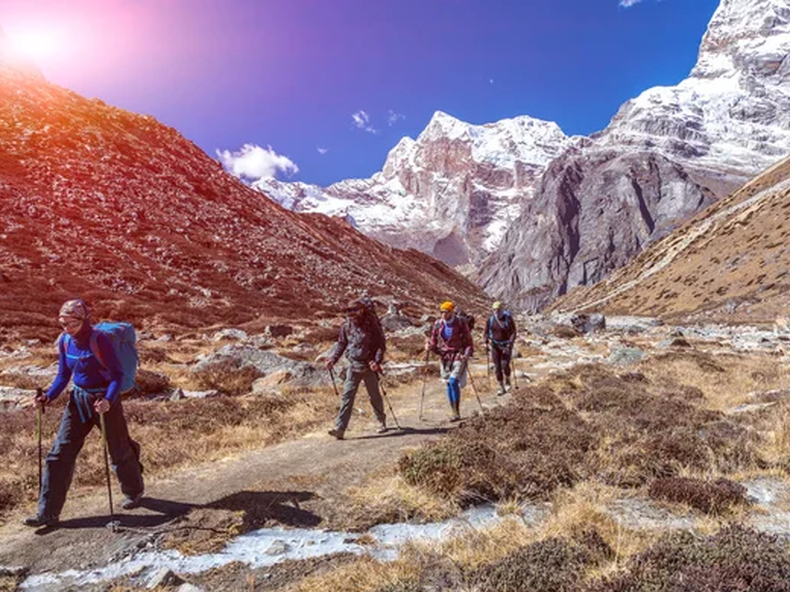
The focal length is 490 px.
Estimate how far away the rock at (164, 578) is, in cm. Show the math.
Endpoints: (145, 586), (183, 580)
Physical span ≈ 37.1 cm
Span in pixels = √((183 - 145)² + (586 - 580)²) = 38 px
Distance = focal length · physical span / span in pixels = 490 · 37.1 / 38 = 478.4 cm
